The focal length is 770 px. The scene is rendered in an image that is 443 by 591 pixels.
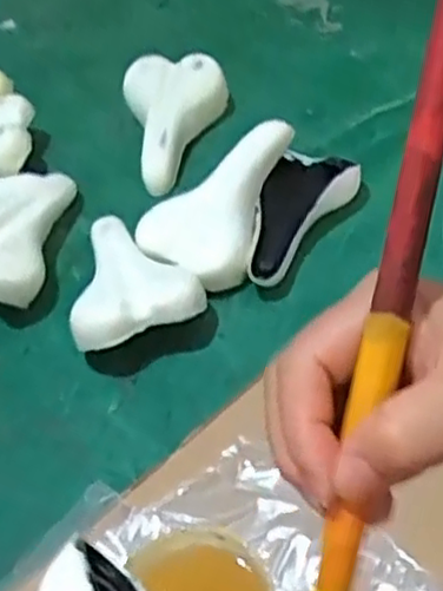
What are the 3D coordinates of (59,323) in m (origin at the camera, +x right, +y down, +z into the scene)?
(-0.202, 0.036, 0.989)

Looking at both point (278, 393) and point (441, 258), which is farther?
point (441, 258)

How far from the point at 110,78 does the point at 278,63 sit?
11.48 inches

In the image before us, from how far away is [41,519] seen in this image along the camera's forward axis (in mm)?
814

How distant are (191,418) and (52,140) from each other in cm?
55.5

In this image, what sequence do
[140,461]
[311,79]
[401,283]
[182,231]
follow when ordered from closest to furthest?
1. [401,283]
2. [140,461]
3. [182,231]
4. [311,79]

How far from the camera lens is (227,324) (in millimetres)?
957

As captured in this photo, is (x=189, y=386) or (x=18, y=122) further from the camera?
(x=18, y=122)

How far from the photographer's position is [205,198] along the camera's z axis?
0.974 metres

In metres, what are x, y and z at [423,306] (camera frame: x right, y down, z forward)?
(0.067, 0.003, 0.248)

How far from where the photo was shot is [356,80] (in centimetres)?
127.3

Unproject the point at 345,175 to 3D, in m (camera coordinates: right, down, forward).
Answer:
(0.170, -0.164, 1.040)

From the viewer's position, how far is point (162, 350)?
0.946m

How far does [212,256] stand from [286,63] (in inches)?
20.86

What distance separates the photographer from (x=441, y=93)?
0.754 feet

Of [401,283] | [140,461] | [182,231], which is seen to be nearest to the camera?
[401,283]

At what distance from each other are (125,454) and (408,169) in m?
0.665

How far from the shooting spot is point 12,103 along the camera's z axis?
1.165 metres

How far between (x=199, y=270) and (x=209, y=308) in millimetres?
50

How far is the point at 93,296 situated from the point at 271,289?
0.221 m

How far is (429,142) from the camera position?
0.765ft

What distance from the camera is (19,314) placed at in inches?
39.62

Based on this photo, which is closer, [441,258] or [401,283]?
[401,283]
